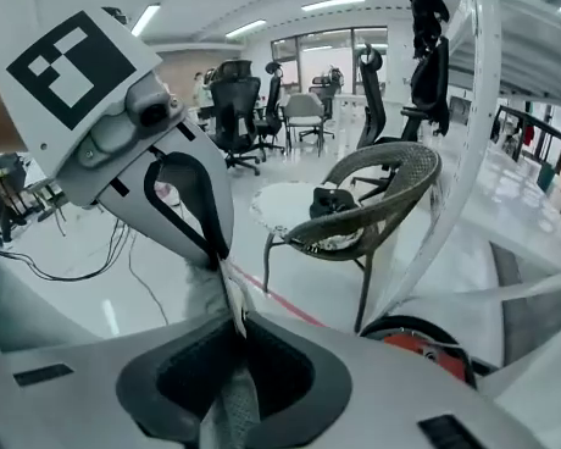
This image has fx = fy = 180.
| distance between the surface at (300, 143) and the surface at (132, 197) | 2.99 metres |
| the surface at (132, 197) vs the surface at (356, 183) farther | the surface at (356, 183) |
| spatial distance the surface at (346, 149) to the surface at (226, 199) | 2.74 metres |
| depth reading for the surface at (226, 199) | 0.15 metres |
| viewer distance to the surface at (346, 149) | 2.48 metres |
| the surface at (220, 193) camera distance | 0.15 metres |
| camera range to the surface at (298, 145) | 2.70 metres |
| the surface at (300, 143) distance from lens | 2.78 metres |
